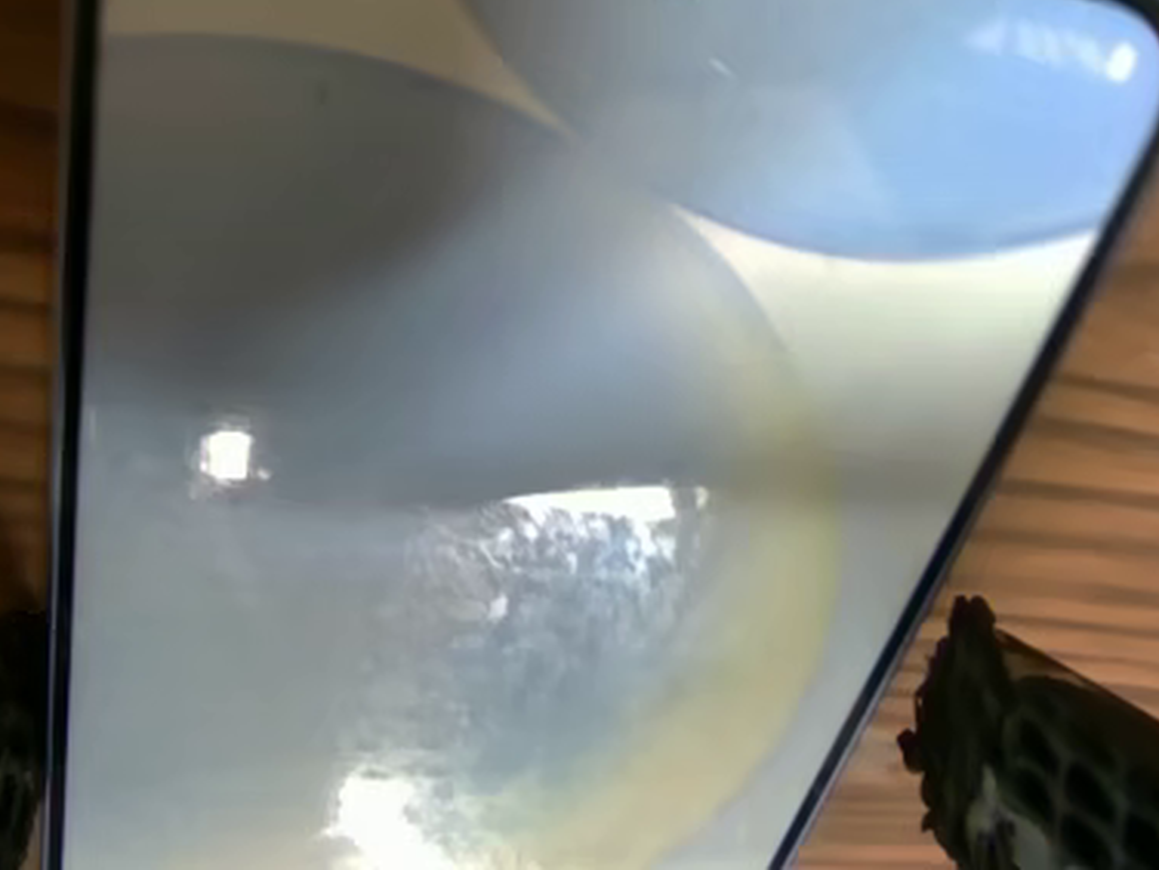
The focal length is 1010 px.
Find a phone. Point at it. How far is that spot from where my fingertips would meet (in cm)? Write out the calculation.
Where the fingertips would meet: at (494, 672), depth ≈ 9.5 cm
Phone: at (565, 347), depth ≈ 8.1 cm
Forward = object depth − fingertip depth = 8.1 − 9.5 = -1.4 cm
Right of the fingertips ≈ 0.6 cm
Down from the fingertips ≈ -3.1 cm
Straight-line distance = √(forward² + right² + down²) = √((-1.4)² + 0.6² + (-3.1)²) = 3.5 cm
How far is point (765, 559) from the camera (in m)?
0.09
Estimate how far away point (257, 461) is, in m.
0.08
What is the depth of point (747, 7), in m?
0.07
